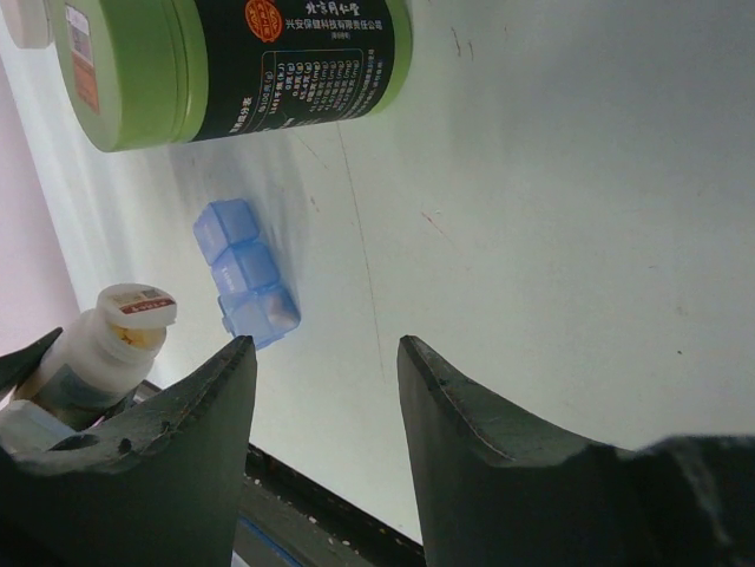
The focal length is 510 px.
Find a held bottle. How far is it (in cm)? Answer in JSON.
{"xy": [103, 347], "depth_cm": 25.8}
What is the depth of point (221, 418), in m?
0.099
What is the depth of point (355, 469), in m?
0.297
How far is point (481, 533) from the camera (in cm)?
6.8
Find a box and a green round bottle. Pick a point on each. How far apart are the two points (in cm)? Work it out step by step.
Box: at (245, 288), depth ≈ 28.6 cm
Green round bottle: at (231, 58), depth ≈ 13.8 cm
Offset in the image plane ≈ 6.7 cm
Depth offset = 28.6 − 13.8 = 14.8 cm
Distance = √(offset in the image plane² + depth offset²) = √(6.7² + 14.8²) = 16.2 cm
